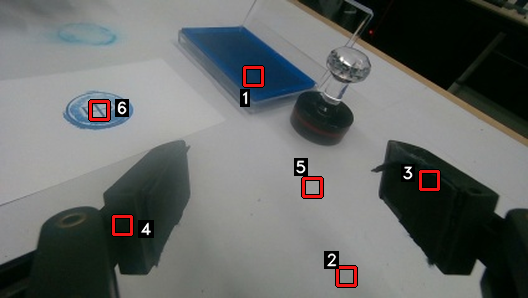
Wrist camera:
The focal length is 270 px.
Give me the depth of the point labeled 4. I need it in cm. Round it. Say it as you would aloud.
Six centimetres
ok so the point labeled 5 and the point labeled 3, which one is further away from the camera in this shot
The point labeled 5
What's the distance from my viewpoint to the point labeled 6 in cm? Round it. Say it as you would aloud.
Nineteen centimetres
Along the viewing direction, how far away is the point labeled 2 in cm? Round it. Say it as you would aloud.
Fifteen centimetres
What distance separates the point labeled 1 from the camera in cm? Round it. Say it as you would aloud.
Twenty-six centimetres
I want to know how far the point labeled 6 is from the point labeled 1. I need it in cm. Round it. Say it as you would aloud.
Thirteen centimetres
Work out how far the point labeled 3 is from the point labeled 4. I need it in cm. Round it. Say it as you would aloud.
Eight centimetres
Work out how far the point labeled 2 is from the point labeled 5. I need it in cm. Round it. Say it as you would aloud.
Six centimetres
